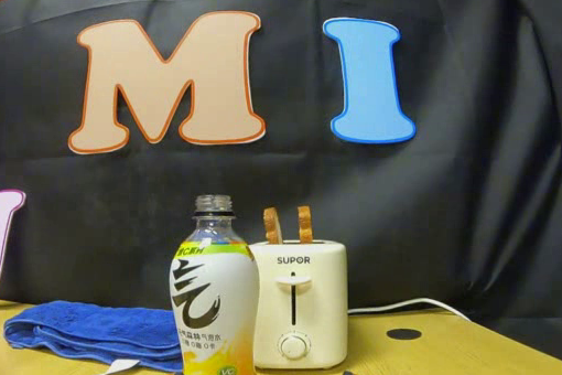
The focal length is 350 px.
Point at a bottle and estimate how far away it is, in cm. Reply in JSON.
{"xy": [213, 281], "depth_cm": 22.6}
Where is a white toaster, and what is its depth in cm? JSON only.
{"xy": [301, 314], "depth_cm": 39.1}
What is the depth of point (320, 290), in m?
0.390
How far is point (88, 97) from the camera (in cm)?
60.9
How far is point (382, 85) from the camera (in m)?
0.622
